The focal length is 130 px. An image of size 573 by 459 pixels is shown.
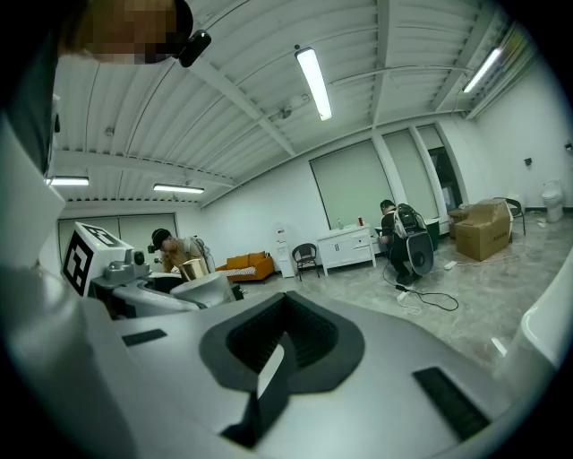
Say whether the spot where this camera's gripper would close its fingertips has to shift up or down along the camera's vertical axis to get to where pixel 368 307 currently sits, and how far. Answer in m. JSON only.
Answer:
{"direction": "down", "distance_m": 0.878}

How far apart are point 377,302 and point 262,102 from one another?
3057 mm

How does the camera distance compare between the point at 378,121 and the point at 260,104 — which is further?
the point at 378,121

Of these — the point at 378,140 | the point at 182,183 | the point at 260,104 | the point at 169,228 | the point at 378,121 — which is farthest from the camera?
the point at 169,228

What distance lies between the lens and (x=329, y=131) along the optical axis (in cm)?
256.3

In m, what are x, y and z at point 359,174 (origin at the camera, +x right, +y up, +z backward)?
(1.662, 1.191, -2.745)

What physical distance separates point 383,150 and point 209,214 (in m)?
5.437

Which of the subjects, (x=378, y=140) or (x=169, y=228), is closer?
(x=378, y=140)

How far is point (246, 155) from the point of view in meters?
2.784

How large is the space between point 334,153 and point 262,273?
3.387 metres

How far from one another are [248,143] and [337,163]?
204.4 cm

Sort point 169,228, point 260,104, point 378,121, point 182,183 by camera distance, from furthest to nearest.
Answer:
point 169,228
point 182,183
point 378,121
point 260,104

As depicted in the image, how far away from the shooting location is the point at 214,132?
180.5cm

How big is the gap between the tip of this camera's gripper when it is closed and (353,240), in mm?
2545

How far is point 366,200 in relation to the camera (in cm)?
273.2

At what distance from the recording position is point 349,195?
9.407 ft

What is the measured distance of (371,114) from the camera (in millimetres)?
2043

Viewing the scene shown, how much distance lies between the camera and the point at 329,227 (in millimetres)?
3058

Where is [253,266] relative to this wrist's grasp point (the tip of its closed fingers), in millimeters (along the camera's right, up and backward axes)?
(-825, -967, -3204)

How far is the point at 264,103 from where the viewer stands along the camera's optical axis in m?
1.565

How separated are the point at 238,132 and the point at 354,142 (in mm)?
2542

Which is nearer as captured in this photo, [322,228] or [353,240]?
[353,240]

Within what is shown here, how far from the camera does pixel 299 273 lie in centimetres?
288.5

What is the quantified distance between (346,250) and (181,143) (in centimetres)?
350.8

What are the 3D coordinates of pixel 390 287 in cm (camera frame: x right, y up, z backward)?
(139.3, -81.0, -145.0)

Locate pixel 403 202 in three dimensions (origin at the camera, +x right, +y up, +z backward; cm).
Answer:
(248.9, 52.2, -232.6)

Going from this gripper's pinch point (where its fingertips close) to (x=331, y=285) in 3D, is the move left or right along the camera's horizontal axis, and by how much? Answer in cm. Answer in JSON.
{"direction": "right", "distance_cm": 77.3}
